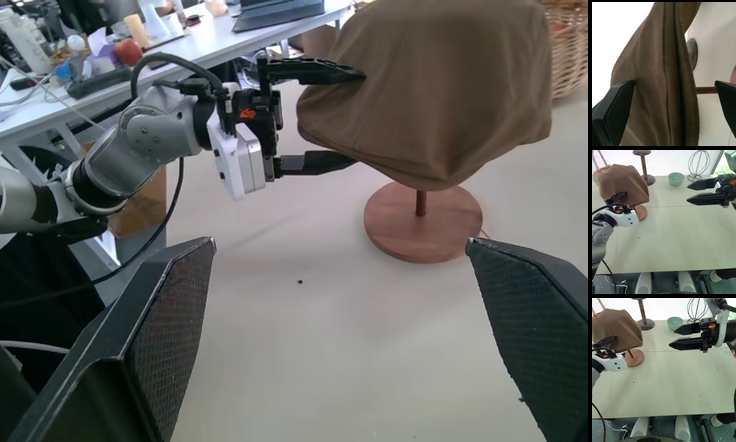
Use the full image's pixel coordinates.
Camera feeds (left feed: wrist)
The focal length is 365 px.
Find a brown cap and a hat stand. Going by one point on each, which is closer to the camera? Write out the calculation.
Brown cap: pixel (440, 92), depth: about 28.6 cm
Hat stand: pixel (423, 224), depth: about 43.9 cm
Depths: 28.6 < 43.9
Answer: brown cap
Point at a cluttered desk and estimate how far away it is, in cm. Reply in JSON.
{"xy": [110, 73], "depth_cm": 106.7}
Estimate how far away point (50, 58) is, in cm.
126.9
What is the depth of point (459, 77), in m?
0.281
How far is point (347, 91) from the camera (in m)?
0.317
